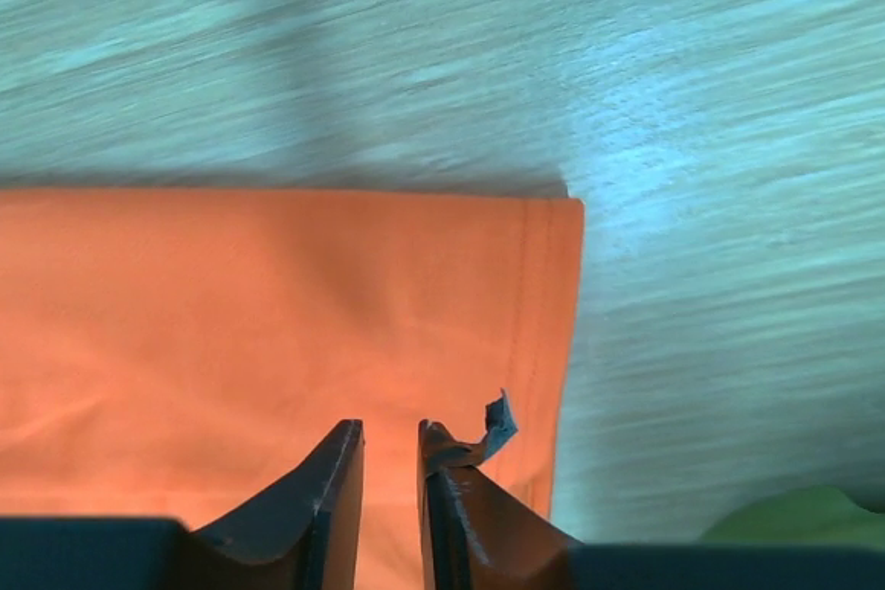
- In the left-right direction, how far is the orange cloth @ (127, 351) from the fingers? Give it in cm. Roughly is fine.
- Left 9 cm.
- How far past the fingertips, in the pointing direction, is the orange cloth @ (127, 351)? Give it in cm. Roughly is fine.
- 6 cm.
